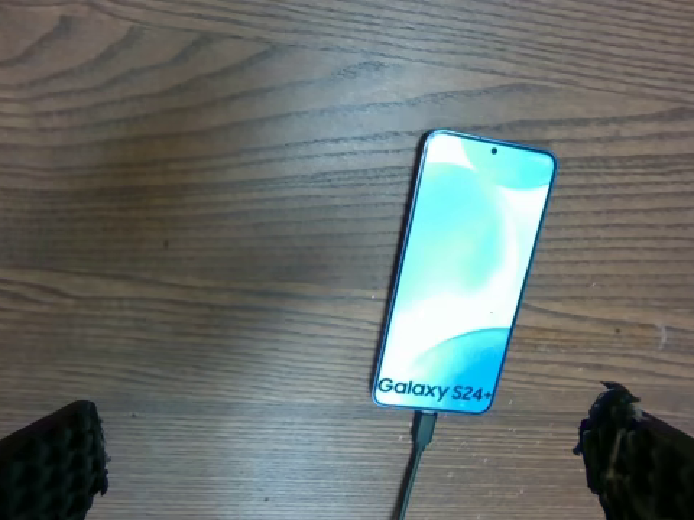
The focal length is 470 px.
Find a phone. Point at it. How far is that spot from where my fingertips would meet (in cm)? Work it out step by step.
Where the fingertips would meet: pixel (327, 427), depth ≈ 9.5 cm
Phone: pixel (483, 179), depth ≈ 24.7 cm
Ahead = object depth - fingertip depth = 24.7 - 9.5 = 15.2 cm
Right of the fingertips ≈ 8.1 cm
Down from the fingertips ≈ -7.7 cm
Total distance = √(ahead² + right² + down²) = √(15.2² + 8.1² + (-7.7)²) = 18.9 cm
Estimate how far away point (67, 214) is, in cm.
23.2
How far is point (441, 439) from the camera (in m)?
0.294
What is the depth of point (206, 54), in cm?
22.3
